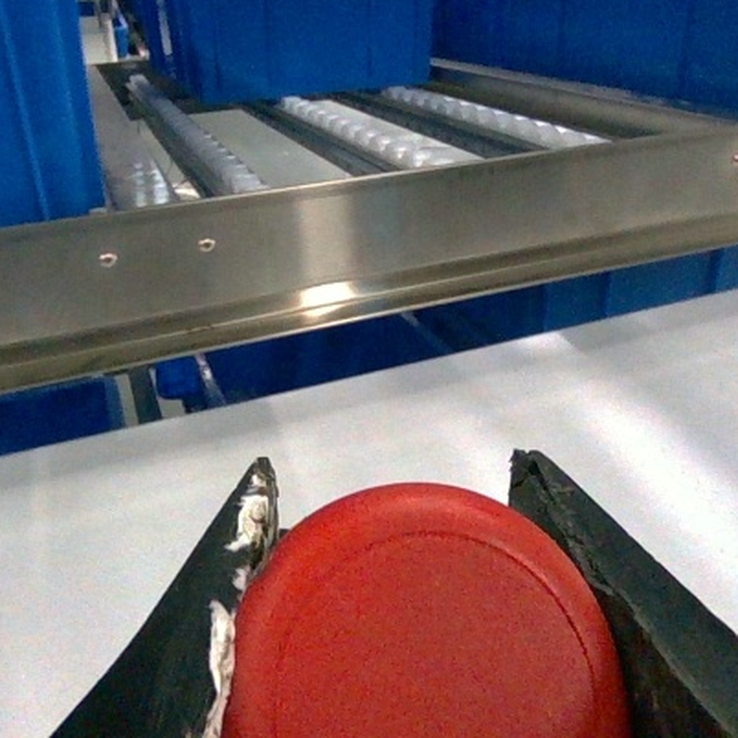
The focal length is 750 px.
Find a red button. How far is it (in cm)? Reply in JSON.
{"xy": [415, 610], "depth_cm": 7.0}
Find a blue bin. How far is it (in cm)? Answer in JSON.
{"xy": [245, 26], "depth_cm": 86.9}
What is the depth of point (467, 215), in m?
0.503
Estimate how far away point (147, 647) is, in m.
0.065
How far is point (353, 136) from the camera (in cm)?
73.3
